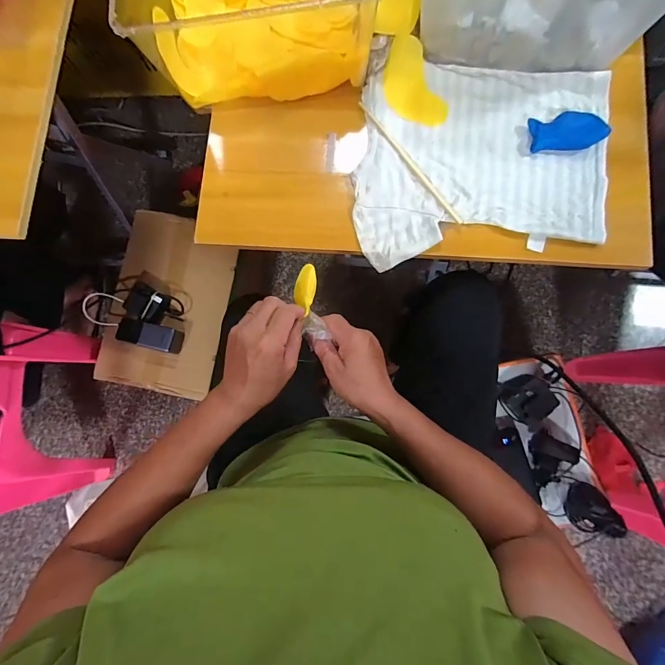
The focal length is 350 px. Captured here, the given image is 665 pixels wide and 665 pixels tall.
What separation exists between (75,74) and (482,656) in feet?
5.056

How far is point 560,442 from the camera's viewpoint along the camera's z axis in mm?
679

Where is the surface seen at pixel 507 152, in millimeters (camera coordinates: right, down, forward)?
(237, -244, 468)

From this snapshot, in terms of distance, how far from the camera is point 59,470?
79.1 centimetres

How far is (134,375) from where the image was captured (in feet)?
2.556

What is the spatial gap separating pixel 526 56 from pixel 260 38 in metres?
0.365

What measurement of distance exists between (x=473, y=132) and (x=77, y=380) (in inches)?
44.58

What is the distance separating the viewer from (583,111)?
469 mm

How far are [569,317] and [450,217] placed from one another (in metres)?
0.661

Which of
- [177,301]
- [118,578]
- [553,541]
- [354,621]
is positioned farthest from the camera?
[177,301]

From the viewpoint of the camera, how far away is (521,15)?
0.413m

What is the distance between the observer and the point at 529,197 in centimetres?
45.4

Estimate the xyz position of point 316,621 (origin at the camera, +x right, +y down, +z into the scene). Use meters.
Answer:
(-0.009, 0.161, 0.193)

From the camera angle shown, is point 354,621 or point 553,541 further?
point 553,541

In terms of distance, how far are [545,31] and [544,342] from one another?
699mm

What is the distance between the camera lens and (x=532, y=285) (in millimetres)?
934

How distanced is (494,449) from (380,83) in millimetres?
665

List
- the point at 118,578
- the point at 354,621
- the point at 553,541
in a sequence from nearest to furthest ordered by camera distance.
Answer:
1. the point at 354,621
2. the point at 118,578
3. the point at 553,541

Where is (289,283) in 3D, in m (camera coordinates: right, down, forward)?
(-0.124, -0.143, 1.007)

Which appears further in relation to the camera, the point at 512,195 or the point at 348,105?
the point at 348,105

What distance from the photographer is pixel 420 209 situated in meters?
0.462

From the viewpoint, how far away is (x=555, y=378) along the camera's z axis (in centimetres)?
69.8

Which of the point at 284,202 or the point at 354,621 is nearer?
the point at 354,621
